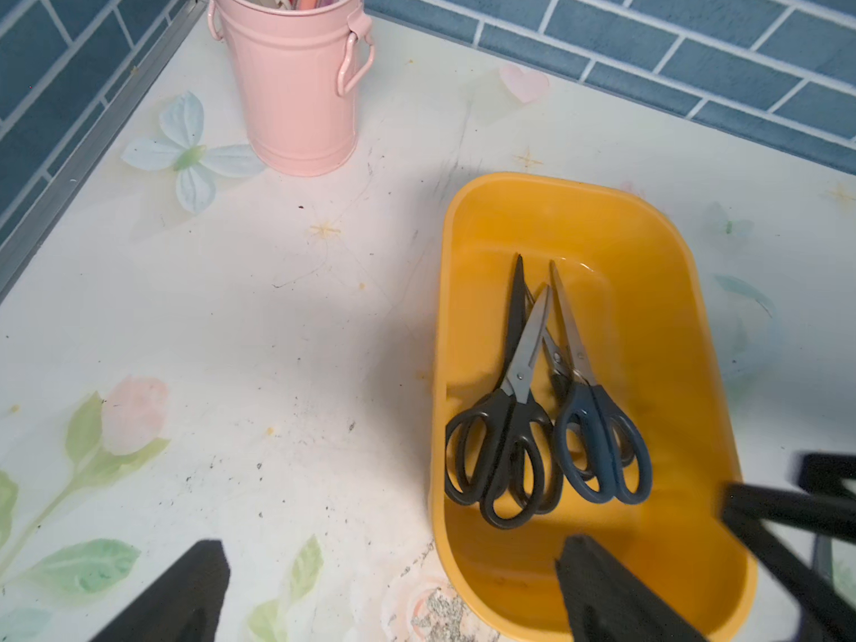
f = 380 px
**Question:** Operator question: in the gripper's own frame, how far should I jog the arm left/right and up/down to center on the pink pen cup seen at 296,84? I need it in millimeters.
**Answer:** Left by 63 millimeters and up by 105 millimeters.

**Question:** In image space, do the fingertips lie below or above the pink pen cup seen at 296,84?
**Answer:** Below.

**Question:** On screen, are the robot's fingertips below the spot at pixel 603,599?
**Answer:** No.

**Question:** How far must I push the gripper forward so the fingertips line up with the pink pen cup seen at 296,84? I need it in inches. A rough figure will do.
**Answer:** 9 inches.

